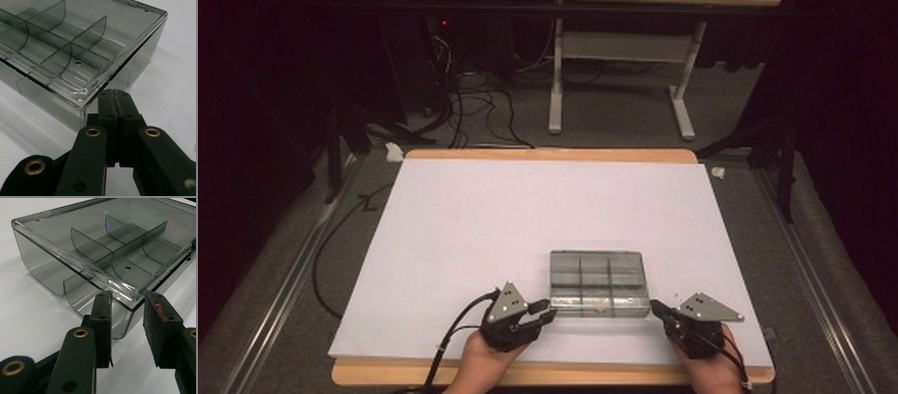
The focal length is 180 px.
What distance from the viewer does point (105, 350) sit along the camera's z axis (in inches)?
2.80

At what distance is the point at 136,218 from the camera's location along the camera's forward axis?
0.865 feet

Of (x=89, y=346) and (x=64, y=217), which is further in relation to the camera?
(x=64, y=217)

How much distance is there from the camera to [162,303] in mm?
78

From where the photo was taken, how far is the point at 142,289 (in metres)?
0.100

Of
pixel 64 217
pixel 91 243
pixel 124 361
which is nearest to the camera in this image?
pixel 124 361

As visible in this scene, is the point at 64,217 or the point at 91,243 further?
the point at 91,243

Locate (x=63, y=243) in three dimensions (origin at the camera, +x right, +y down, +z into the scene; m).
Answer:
(-0.038, -0.058, 0.199)

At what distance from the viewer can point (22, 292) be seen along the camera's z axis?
0.166 metres

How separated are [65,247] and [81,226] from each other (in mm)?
31

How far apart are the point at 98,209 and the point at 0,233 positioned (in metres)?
0.124

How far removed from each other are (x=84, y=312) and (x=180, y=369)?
97 mm

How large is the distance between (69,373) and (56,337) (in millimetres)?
93

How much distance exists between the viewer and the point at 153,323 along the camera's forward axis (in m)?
0.079

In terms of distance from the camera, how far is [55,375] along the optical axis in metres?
0.048

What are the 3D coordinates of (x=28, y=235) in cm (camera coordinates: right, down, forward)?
(-5.5, -4.8, 14.3)

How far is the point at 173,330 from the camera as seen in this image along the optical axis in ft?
0.217

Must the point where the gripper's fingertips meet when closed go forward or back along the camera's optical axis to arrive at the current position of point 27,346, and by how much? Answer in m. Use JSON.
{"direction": "forward", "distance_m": 0.020}

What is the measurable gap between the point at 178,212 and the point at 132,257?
85mm

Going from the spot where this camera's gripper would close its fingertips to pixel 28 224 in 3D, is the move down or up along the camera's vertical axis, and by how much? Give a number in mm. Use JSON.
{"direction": "up", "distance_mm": 69}

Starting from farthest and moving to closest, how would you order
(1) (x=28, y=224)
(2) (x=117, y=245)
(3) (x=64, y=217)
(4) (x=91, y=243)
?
1. (2) (x=117, y=245)
2. (4) (x=91, y=243)
3. (3) (x=64, y=217)
4. (1) (x=28, y=224)

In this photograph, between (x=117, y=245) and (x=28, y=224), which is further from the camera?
(x=117, y=245)

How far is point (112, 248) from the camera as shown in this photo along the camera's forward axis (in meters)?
0.227

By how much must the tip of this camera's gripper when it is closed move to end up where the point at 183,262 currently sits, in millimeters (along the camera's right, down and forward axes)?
(53, -36, 29)

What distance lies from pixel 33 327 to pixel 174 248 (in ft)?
0.656

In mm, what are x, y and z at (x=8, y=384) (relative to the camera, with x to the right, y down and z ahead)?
(-24, 24, 50)

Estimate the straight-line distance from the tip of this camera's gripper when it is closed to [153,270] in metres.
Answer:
0.106
